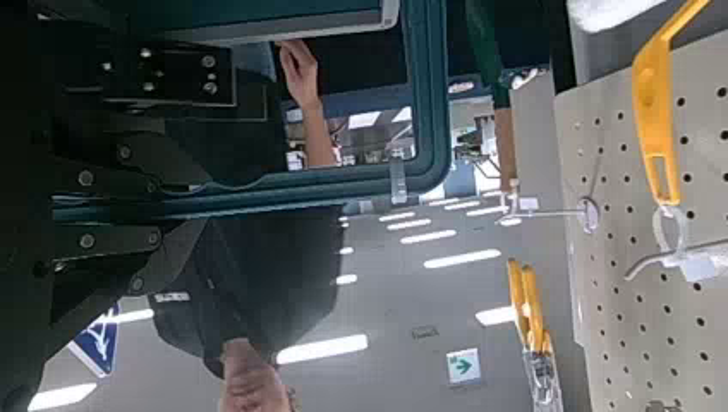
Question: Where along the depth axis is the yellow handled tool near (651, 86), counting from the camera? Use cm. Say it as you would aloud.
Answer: Twenty-one centimetres.

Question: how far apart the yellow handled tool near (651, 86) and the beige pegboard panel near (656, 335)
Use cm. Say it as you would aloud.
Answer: Twenty-five centimetres.

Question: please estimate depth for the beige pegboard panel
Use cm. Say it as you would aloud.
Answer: Thirty-four centimetres.

